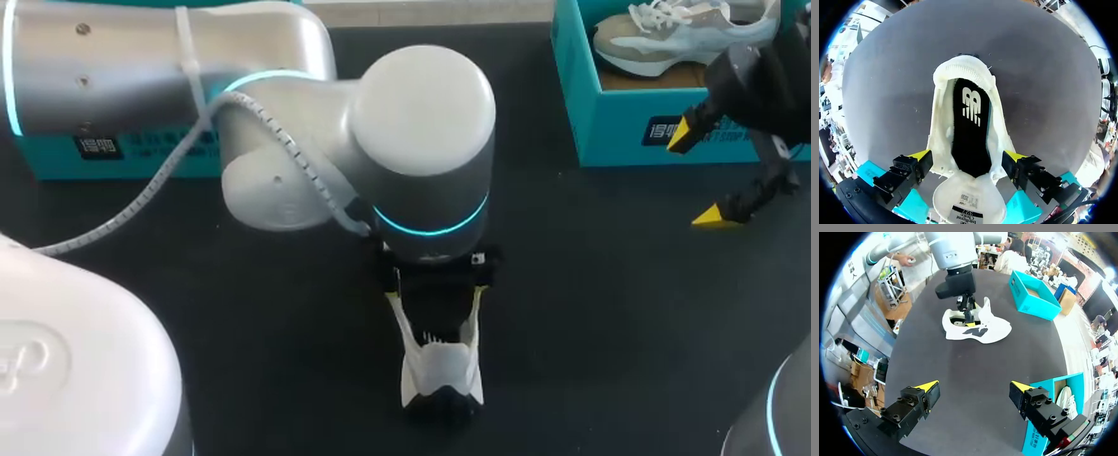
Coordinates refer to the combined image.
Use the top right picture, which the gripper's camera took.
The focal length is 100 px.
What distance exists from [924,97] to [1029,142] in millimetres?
260

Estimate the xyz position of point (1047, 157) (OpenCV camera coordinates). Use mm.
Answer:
(250, 137, 210)

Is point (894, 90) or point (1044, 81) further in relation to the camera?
point (894, 90)

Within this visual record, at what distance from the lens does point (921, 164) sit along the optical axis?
0.249 ft

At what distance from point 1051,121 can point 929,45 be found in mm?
337

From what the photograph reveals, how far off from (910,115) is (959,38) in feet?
0.656

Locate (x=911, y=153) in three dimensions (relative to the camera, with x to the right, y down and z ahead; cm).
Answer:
(-15.9, 11.0, 23.1)

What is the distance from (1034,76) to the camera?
16.2 centimetres

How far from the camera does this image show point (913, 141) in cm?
21.9

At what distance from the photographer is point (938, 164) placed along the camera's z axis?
0.356 ft

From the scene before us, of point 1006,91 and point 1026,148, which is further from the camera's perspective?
point 1026,148

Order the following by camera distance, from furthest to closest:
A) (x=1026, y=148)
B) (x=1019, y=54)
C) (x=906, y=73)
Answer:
(x=1026, y=148) > (x=906, y=73) > (x=1019, y=54)

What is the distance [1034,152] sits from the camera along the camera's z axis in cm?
20.6

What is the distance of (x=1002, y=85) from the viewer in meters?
0.173

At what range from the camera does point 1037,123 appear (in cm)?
18.6

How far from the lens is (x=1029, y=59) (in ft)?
0.503

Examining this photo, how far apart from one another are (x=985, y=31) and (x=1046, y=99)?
197 millimetres
